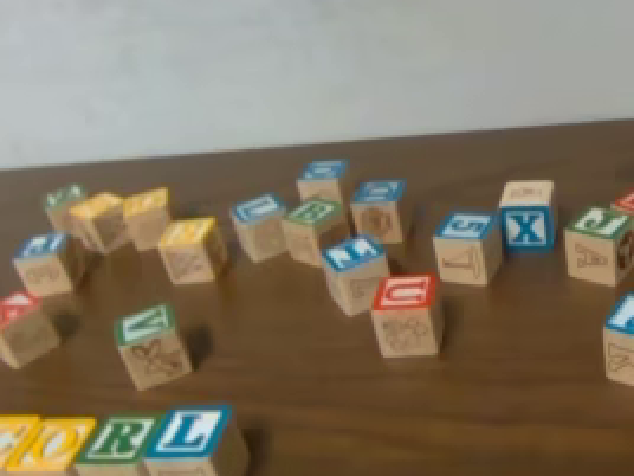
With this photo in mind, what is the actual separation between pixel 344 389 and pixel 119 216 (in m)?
0.258

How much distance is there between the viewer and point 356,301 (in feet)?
1.406

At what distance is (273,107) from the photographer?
0.666m

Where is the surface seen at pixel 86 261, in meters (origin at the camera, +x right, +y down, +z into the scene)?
(-0.157, 0.017, 0.572)

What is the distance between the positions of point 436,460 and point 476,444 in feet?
0.062

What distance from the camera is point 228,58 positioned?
65.6cm

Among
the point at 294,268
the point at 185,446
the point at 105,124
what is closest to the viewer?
the point at 185,446

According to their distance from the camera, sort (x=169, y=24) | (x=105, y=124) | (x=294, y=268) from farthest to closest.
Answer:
(x=105, y=124), (x=169, y=24), (x=294, y=268)

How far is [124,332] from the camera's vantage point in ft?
1.377

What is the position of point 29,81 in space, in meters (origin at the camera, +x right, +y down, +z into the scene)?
(-0.248, -0.137, 0.731)

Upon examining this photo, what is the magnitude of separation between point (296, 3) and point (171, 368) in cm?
32.1

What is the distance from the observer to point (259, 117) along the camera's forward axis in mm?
676

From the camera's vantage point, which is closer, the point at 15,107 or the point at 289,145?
the point at 289,145

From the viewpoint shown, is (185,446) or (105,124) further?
(105,124)

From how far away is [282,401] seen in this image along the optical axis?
0.386m

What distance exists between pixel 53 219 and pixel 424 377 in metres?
0.339

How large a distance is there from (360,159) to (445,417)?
0.312 m

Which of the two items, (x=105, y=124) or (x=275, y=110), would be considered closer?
(x=275, y=110)

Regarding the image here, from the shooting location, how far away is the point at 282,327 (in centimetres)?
44.2

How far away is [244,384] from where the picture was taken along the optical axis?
40.5 cm

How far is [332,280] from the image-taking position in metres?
0.433

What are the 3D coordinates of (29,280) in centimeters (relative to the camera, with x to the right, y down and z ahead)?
(-18.2, 2.8, 53.5)

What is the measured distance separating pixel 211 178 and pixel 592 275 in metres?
0.351
